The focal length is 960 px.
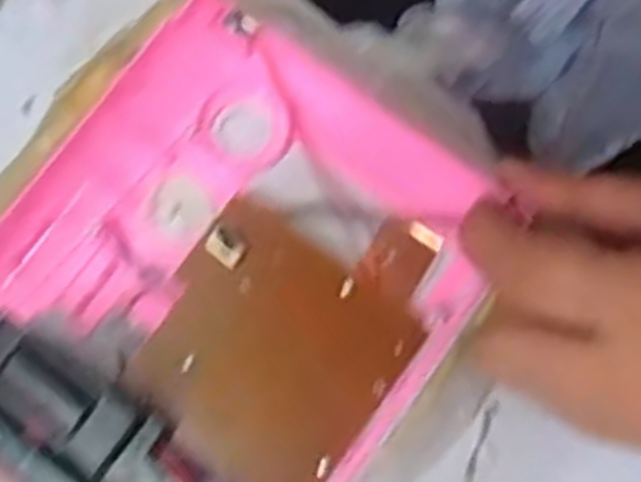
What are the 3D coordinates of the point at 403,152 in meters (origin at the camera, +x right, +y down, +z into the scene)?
(0.027, -0.029, 0.319)

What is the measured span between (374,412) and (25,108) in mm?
170

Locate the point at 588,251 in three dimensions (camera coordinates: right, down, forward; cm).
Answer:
(7.2, 0.3, 26.8)

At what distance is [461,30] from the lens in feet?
1.038

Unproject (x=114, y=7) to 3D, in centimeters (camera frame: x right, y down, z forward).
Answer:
(-7.9, -8.9, 35.8)

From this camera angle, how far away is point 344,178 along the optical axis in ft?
1.045

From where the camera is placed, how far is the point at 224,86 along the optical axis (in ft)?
1.040

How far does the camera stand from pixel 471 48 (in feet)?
1.041

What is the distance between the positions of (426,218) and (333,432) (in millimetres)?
75

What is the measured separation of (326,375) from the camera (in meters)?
0.297

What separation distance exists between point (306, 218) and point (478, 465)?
10.1cm

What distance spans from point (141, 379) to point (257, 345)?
0.121ft

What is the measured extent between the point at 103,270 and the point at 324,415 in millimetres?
83

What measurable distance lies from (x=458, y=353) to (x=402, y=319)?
0.020 meters

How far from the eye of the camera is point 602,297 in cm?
26.5

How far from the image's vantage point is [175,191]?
31.3cm

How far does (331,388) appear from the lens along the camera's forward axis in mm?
296

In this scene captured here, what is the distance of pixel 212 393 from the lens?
0.292 metres
